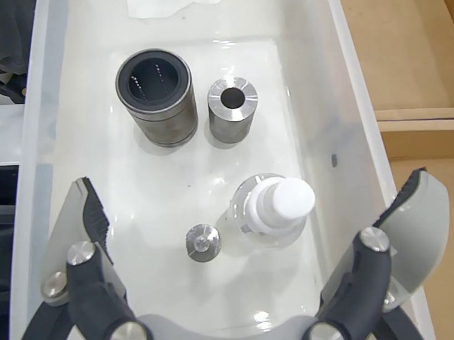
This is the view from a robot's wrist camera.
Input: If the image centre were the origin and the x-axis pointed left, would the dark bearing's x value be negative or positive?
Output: Positive.
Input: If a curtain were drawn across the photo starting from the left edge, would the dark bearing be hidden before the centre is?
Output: Yes.
